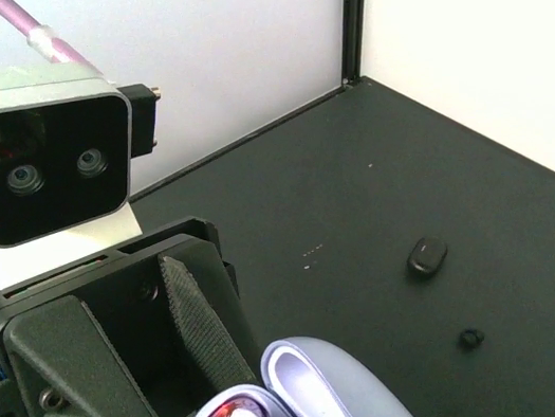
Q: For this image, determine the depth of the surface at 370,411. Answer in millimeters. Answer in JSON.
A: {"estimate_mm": 110}
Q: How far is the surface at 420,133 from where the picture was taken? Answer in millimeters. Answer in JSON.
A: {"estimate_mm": 786}
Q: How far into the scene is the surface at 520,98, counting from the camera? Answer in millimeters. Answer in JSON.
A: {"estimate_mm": 692}
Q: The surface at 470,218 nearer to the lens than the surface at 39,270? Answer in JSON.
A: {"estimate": false}
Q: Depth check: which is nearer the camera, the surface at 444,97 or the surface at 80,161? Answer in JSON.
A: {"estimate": "surface at 80,161"}
